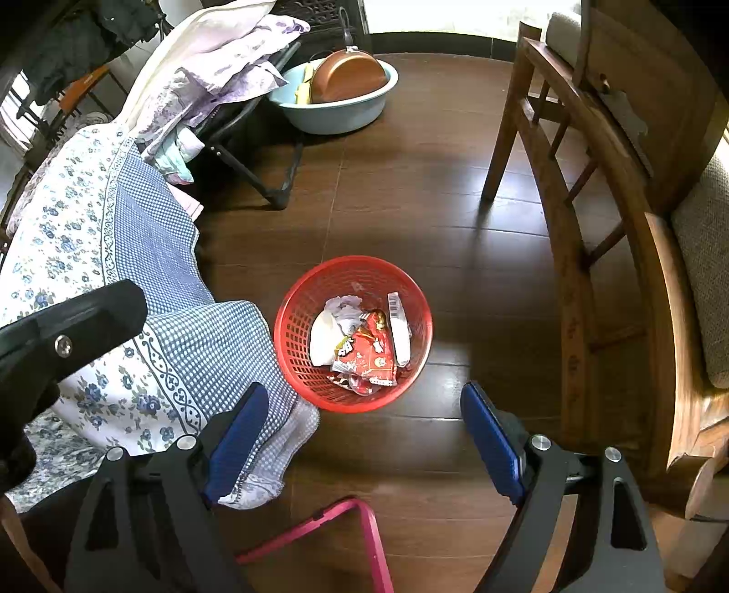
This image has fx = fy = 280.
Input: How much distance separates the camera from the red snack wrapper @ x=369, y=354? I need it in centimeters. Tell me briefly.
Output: 38.2 centimeters.
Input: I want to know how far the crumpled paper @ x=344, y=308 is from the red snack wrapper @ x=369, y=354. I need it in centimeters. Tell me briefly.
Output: Approximately 9.1 centimeters.
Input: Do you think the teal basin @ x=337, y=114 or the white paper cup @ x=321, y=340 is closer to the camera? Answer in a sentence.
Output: It's the white paper cup.
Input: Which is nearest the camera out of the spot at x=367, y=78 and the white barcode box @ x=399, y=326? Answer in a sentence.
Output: The white barcode box @ x=399, y=326 is closest.
